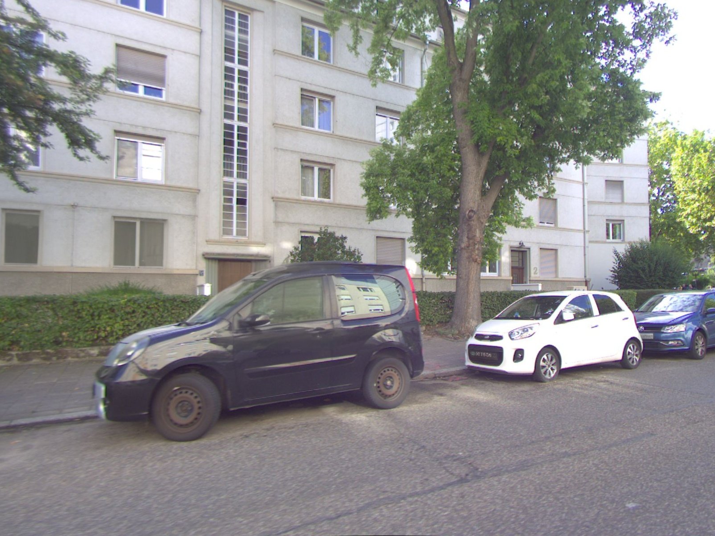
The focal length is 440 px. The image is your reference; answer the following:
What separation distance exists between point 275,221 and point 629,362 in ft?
46.3

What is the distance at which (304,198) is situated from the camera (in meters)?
19.1

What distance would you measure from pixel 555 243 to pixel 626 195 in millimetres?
12613

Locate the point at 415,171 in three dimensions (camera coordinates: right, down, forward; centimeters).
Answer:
(168, -266, 1254)

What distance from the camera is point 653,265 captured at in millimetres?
24254

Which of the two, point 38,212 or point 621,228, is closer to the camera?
point 38,212

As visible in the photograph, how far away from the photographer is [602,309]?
26.0 feet

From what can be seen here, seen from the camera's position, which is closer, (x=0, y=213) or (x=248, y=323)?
(x=248, y=323)

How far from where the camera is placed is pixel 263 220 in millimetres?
18509

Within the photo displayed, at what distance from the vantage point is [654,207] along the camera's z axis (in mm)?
58131

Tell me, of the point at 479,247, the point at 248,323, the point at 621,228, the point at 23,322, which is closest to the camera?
the point at 248,323

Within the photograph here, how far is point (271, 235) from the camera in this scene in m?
18.5

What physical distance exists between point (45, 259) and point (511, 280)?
2183cm

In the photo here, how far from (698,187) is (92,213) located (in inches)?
1766

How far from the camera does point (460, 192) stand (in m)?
12.4

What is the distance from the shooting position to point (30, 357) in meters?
8.75

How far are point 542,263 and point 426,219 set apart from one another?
1498cm

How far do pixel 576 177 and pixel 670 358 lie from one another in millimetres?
21736

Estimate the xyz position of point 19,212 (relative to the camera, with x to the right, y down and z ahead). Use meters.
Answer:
(-10.88, -1.71, 15.05)

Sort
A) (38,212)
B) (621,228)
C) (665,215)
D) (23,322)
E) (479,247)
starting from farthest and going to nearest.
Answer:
(665,215) → (621,228) → (38,212) → (479,247) → (23,322)

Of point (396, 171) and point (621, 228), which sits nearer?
point (396, 171)

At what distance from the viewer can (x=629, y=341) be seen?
8.28m

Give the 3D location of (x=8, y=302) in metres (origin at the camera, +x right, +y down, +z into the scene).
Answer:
(-6.51, 0.62, 8.73)
